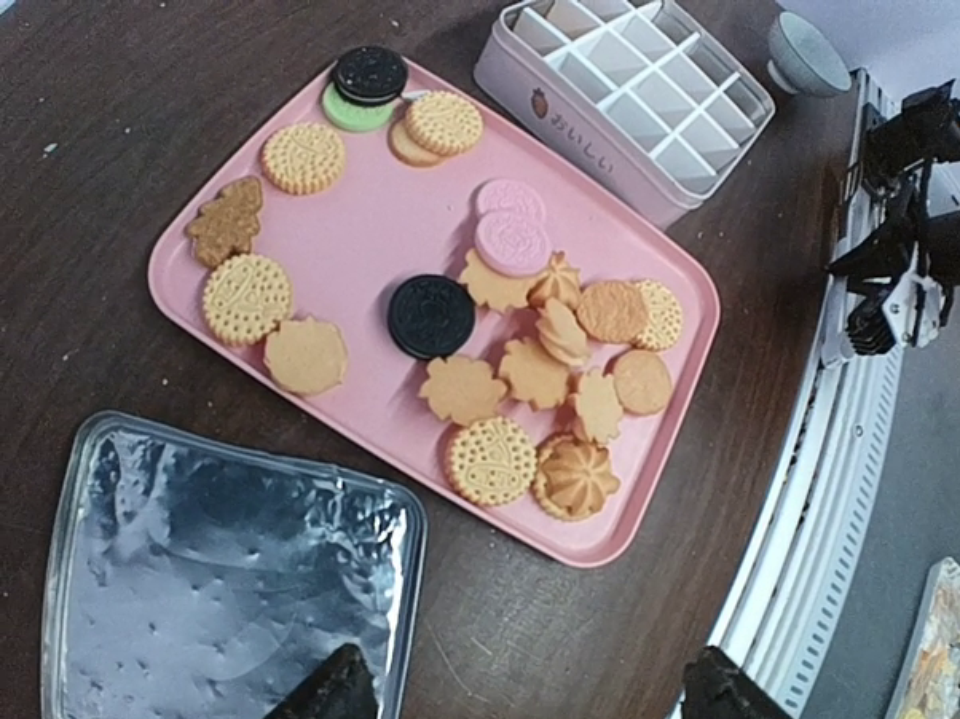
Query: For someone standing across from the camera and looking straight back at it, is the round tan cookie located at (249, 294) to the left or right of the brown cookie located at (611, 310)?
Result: right
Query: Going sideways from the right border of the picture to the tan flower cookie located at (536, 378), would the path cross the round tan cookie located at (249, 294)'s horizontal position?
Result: no
